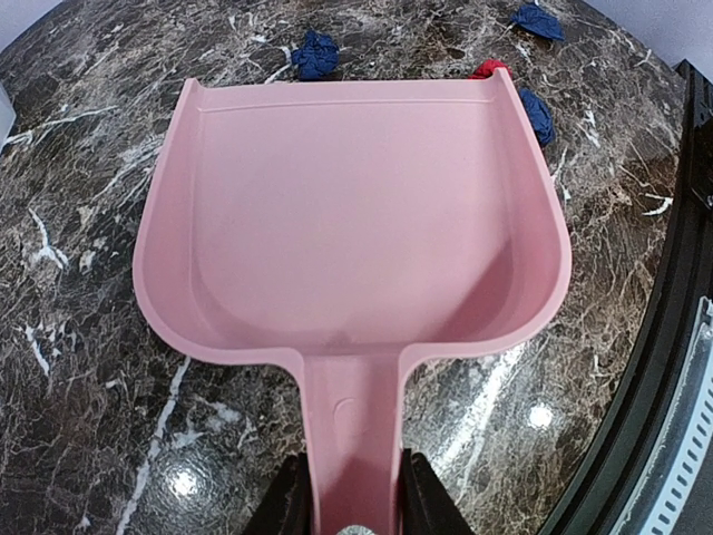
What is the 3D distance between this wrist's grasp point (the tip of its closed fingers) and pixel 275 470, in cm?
11.1

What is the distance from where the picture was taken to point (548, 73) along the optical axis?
29.1 cm

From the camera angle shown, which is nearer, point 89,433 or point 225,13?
point 89,433

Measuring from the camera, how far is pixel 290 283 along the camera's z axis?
0.430 feet

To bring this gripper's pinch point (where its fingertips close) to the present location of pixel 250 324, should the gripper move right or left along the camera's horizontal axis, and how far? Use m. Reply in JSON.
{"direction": "left", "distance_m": 0.036}

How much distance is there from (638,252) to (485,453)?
7.66 inches

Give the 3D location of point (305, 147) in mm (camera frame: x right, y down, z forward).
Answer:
(-16, -48, 145)

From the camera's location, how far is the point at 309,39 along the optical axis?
265 millimetres

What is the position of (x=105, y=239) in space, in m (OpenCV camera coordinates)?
(-0.158, -0.020, 0.216)

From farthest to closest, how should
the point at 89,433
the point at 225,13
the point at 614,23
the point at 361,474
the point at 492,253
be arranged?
the point at 614,23, the point at 225,13, the point at 89,433, the point at 492,253, the point at 361,474

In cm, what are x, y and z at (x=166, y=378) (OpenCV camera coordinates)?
(-10.1, 6.1, 19.3)

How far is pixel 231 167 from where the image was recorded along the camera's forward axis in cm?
14.4

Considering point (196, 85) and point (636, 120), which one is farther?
point (636, 120)

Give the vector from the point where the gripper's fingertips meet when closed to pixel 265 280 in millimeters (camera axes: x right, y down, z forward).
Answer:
(-31, -50, 39)

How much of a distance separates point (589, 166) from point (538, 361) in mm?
168

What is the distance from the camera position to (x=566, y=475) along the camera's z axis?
0.185m

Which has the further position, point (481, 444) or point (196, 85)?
point (481, 444)

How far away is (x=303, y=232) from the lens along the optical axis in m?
0.136

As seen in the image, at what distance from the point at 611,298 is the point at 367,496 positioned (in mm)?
230

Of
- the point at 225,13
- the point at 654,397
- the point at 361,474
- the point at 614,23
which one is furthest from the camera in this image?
the point at 614,23

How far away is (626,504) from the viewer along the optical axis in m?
0.176

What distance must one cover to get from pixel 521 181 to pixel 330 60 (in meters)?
0.195

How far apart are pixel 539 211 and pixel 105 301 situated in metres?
0.234

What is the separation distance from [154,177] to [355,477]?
4.58 inches

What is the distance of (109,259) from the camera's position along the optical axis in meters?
0.212

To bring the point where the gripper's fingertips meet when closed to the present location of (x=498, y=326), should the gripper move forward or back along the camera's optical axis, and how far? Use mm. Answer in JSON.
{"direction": "forward", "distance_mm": 24}

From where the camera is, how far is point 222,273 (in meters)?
0.133
